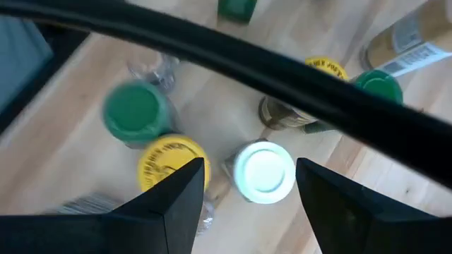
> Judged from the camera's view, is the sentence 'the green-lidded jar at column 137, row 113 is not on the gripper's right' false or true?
true
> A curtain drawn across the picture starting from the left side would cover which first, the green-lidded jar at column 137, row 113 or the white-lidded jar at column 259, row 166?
the green-lidded jar
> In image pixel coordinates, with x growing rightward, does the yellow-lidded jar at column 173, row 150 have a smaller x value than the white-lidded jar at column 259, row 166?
yes
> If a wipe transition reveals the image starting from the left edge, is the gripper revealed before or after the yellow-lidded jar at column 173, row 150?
after
